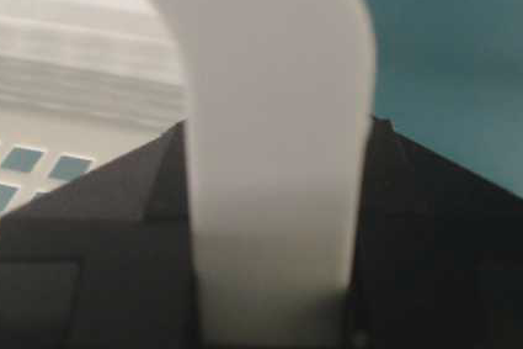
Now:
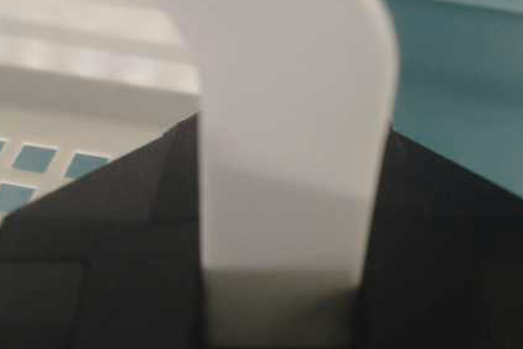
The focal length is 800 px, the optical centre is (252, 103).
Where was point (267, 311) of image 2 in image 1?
moved
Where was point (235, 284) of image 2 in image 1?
moved
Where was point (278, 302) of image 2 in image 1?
moved
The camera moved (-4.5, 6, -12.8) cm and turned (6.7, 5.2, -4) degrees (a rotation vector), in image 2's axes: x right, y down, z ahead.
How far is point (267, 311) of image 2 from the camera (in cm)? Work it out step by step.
Match in image 1: it moved, so can't triangulate
Depth ≈ 9.4 cm
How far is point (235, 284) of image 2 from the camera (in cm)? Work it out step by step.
Match in image 1: it moved, so can't triangulate
Depth ≈ 9.2 cm
